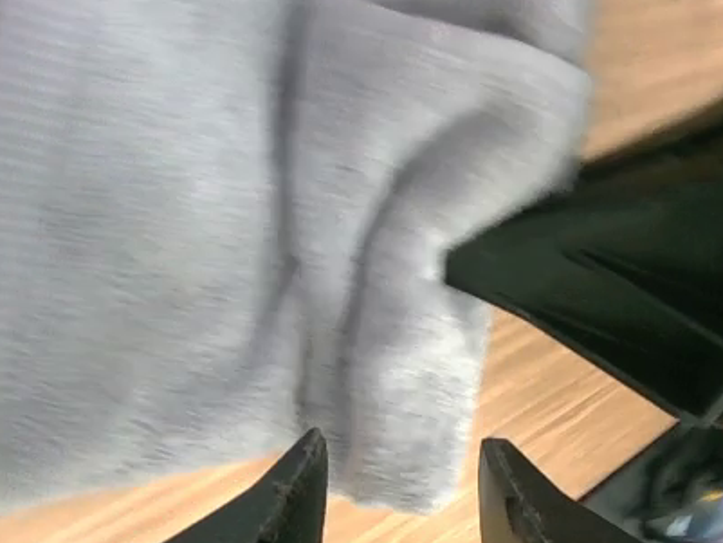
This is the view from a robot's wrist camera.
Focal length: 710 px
Side offset from my fingertips to the light grey towel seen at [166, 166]? Left 2.0 in
